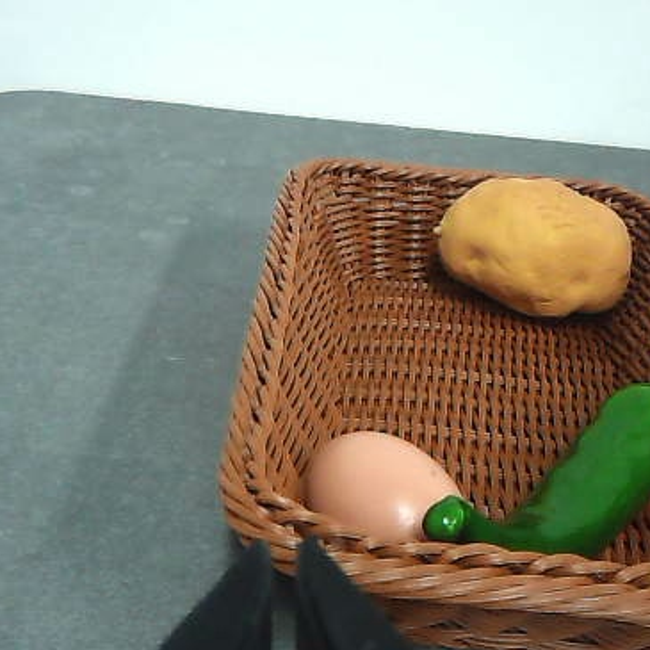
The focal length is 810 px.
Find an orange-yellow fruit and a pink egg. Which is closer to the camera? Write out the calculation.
Orange-yellow fruit: at (536, 244), depth ≈ 37.0 cm
Pink egg: at (378, 485), depth ≈ 24.8 cm
Depths: 24.8 < 37.0
Answer: pink egg
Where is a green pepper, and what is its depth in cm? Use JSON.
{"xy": [592, 472], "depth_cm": 27.2}
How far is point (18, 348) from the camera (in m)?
0.372
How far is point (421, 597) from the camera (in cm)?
20.7
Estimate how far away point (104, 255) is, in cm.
45.8
